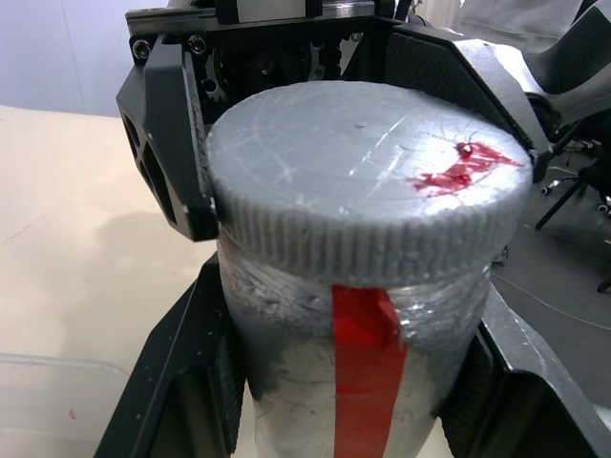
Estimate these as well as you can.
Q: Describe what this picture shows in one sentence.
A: A black robotic gripper holds a cylindrical container with a scuffed silver-grey ridged lid and a red strip down its side, with a pale tabletop and an office-like floor behind it.
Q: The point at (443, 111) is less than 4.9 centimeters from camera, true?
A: No
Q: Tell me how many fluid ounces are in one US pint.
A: One US pint contains 16 US fluid ounces.
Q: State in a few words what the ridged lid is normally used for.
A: Closing a container.
